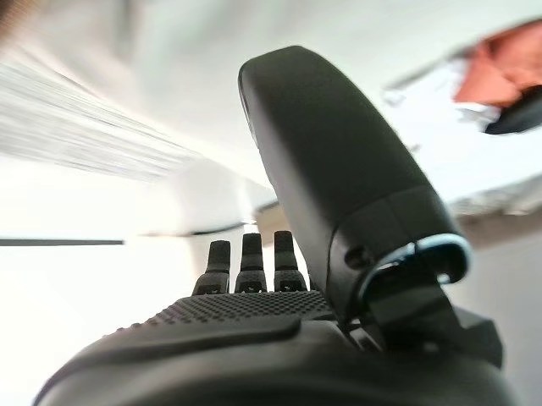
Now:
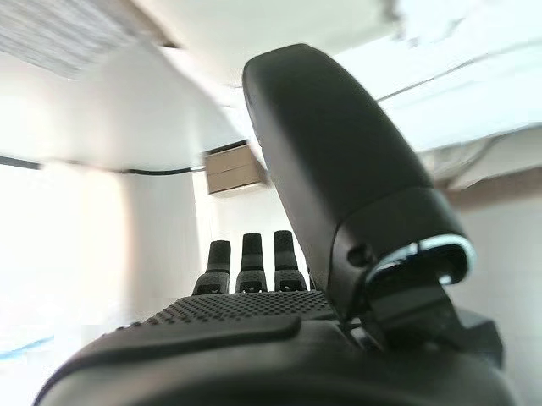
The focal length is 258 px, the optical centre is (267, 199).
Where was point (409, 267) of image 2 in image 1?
on the gripper
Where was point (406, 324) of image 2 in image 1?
on the gripper
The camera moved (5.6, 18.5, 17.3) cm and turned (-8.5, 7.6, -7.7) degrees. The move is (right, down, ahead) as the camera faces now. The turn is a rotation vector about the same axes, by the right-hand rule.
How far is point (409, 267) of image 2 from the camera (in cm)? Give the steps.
Match in image 1: it moves with the camera, so can't triangulate
Estimated depth ~ 5.1 cm
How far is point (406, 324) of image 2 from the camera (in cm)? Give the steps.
Match in image 1: it moves with the camera, so can't triangulate
Estimated depth ~ 4.6 cm
